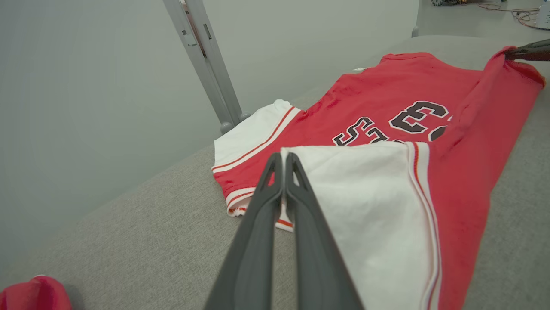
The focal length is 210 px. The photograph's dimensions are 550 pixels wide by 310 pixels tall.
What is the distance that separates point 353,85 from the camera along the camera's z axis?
13.78 inches

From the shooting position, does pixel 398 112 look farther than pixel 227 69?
No

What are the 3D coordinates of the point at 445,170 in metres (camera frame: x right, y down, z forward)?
(0.159, 0.021, 0.191)

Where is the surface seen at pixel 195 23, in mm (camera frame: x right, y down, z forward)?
(-190, -297, 494)

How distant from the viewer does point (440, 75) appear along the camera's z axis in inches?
12.97

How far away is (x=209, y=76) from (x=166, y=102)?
0.432ft

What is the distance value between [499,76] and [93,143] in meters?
0.781

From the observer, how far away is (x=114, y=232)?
0.243 meters

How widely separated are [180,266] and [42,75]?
487 millimetres

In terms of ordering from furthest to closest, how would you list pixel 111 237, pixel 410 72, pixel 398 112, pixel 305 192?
pixel 410 72 → pixel 398 112 → pixel 111 237 → pixel 305 192

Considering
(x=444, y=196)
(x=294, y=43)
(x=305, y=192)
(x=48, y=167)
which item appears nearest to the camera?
(x=305, y=192)

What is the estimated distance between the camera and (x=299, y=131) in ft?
0.962

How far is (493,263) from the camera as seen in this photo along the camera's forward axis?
0.461 ft

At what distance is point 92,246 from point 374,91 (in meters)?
0.442

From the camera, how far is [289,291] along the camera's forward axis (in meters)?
0.156

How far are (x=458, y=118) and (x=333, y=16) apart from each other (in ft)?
2.057

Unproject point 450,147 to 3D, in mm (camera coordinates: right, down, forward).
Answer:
(178, -1, 207)

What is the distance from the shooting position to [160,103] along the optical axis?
52.7 centimetres

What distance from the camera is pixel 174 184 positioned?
0.944 feet

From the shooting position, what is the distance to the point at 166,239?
21.5 centimetres

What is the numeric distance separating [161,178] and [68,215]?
436 mm

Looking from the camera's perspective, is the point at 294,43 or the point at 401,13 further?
the point at 401,13

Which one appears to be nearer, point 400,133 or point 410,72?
point 400,133
